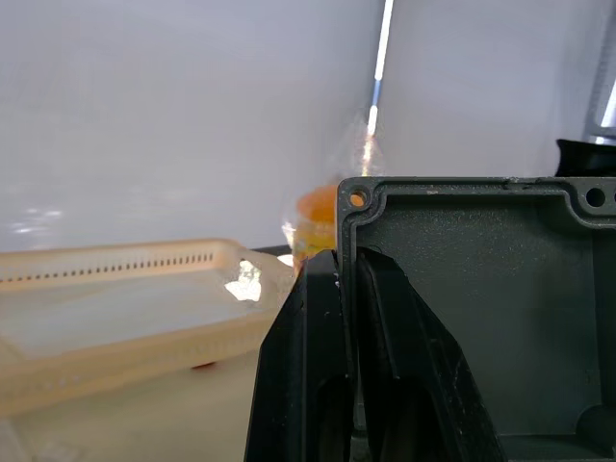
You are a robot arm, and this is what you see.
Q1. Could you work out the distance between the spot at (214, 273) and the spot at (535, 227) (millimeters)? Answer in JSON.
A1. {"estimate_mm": 398}

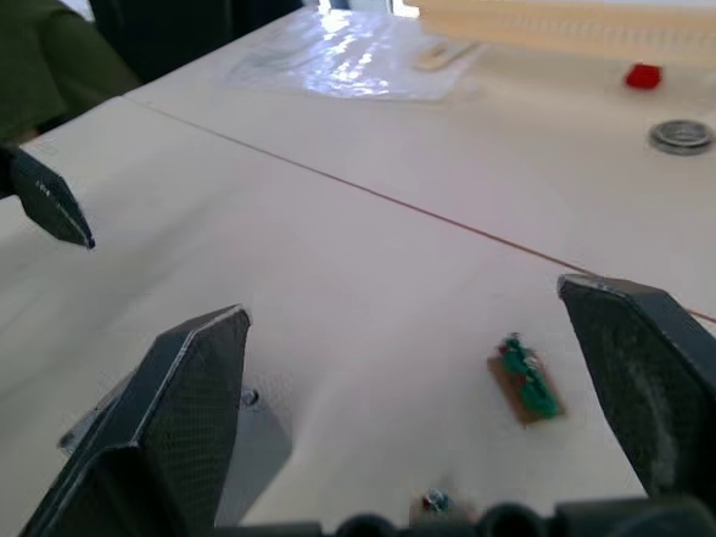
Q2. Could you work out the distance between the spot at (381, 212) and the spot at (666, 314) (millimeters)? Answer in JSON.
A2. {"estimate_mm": 323}

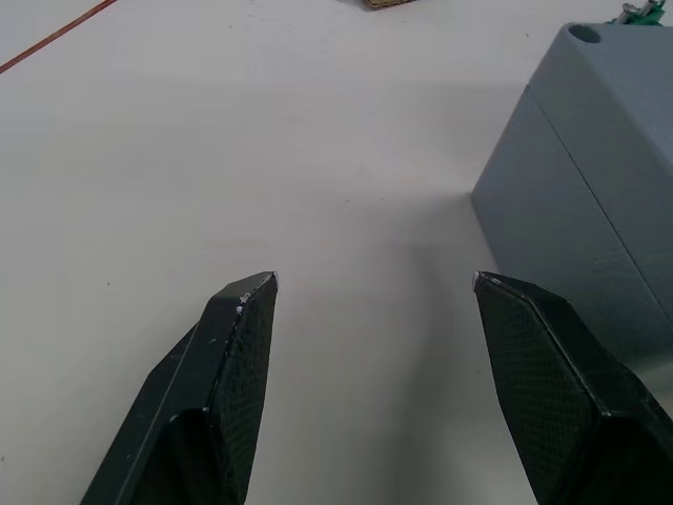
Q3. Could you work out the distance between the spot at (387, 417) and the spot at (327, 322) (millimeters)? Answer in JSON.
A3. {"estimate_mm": 28}

